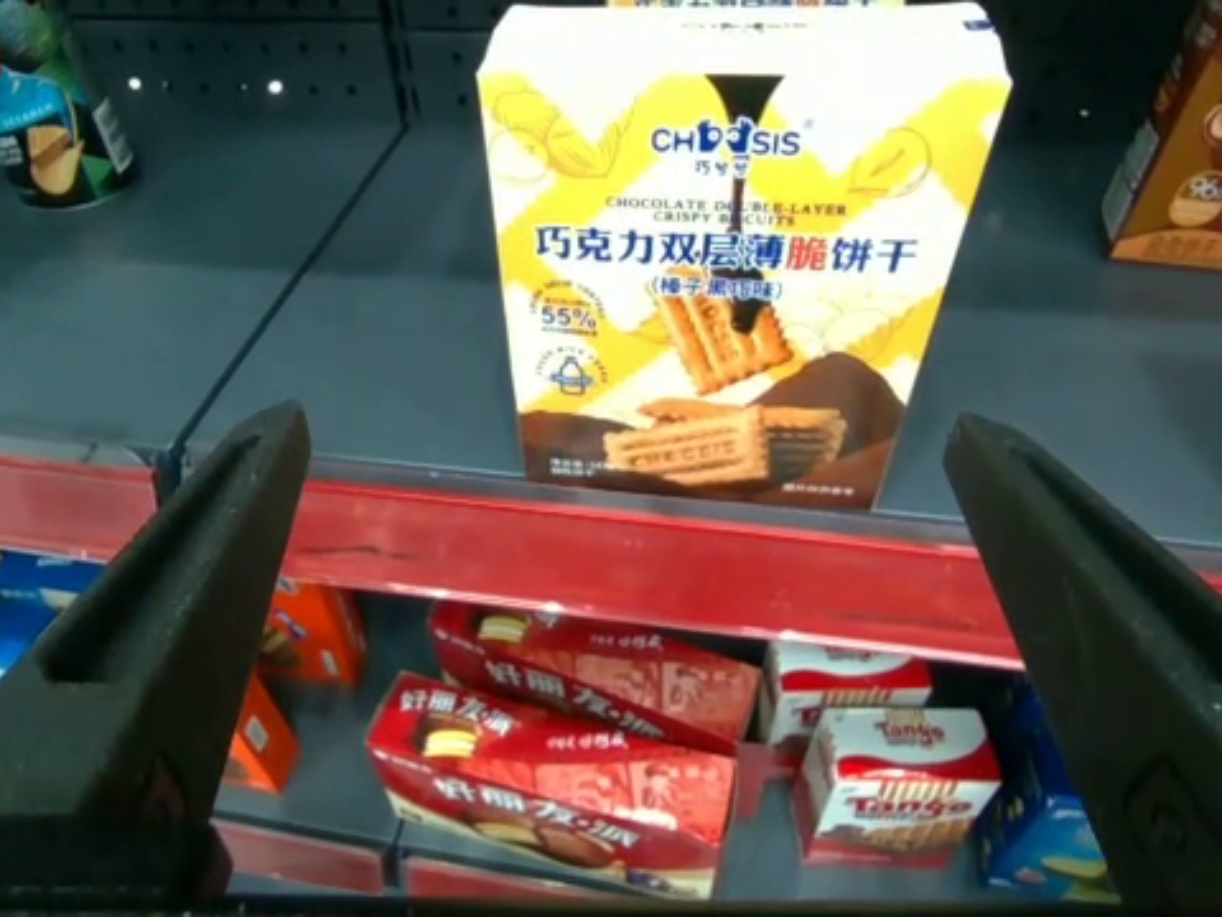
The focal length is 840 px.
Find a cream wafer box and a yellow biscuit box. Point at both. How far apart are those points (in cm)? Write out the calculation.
Cream wafer box: pixel (897, 785), depth ≈ 47.7 cm
Yellow biscuit box: pixel (739, 151), depth ≈ 18.4 cm
Gap in the image plane ≈ 29.8 cm
Depth gap = 47.7 − 18.4 = 29.3 cm
Straight-line distance = √(gap in the image plane² + depth gap²) = √(29.8² + 29.3²) = 41.8 cm
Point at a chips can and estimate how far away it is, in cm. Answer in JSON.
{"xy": [44, 113], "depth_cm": 39.9}
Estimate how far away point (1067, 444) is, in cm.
28.3
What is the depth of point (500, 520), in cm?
27.5
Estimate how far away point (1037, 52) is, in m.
0.410
